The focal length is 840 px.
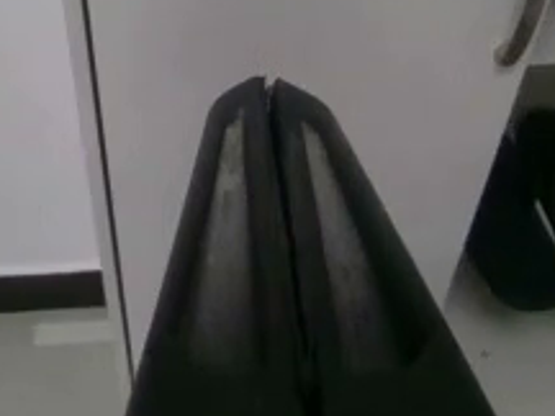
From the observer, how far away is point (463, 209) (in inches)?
22.23

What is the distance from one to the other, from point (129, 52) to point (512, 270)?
0.40m

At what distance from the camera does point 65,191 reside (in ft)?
2.88

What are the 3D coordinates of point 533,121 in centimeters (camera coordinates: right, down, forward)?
(23.1, -8.1, 79.9)

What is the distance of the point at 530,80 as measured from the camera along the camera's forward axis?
0.84m

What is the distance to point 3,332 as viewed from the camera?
3.255 feet

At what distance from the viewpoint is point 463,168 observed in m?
0.53

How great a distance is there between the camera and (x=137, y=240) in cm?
52.3

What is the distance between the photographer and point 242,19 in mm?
411

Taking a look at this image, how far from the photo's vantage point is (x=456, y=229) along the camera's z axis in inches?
22.81

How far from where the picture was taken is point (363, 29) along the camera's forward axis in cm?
43.3

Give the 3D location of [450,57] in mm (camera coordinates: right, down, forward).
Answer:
(91, -81, 458)

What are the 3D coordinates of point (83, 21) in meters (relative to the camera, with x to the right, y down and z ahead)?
(-0.091, -0.088, 0.387)
